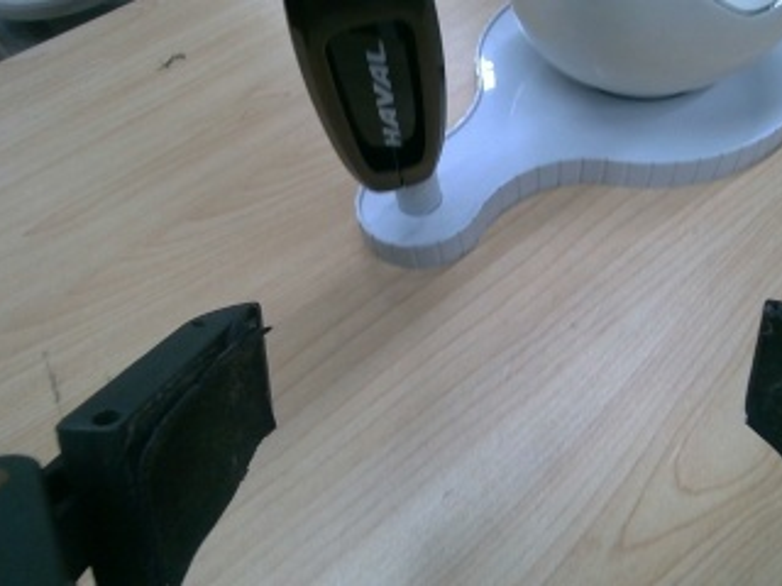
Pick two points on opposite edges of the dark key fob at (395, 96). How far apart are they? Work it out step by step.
Real span ≈ 4.0 cm
Edges: (311, 96), (443, 96)
Span in the image = 443 - 311 = 132 px
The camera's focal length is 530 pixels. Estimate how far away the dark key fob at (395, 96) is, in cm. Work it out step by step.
Depth = focal length * real span / span in the image = 530 * 4.0 / 132 = 16.1 cm
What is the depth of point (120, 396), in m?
0.062
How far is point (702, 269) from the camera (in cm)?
21.5
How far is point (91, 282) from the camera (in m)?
0.250
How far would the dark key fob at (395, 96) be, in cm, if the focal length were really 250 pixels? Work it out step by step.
Depth = focal length * real span / span in the image = 250 * 4.0 / 132 = 7.6 cm
